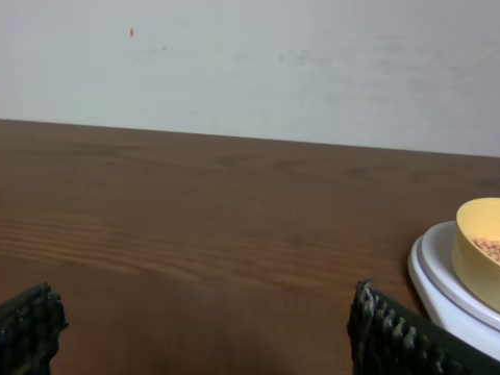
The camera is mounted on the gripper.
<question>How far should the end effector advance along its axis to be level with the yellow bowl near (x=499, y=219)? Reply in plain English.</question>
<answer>The yellow bowl near (x=499, y=219): 190 mm.</answer>
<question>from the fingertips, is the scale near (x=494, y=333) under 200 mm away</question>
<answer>no</answer>
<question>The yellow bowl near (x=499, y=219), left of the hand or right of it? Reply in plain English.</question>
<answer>Right, judging by the image.</answer>
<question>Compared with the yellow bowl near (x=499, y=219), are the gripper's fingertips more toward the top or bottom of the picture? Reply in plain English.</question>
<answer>The gripper's fingertips are closer to the bottom edge than the yellow bowl near (x=499, y=219).</answer>
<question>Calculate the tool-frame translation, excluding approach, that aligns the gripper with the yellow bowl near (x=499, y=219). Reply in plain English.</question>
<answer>It's 263 mm to the right and 87 mm down in the gripper's frame.</answer>
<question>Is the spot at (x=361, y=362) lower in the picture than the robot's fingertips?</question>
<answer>Yes.</answer>
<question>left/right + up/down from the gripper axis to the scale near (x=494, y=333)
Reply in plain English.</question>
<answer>The in-plane displacement from the gripper axis to the scale near (x=494, y=333) amounts to 213 mm to the right and 136 mm down.</answer>
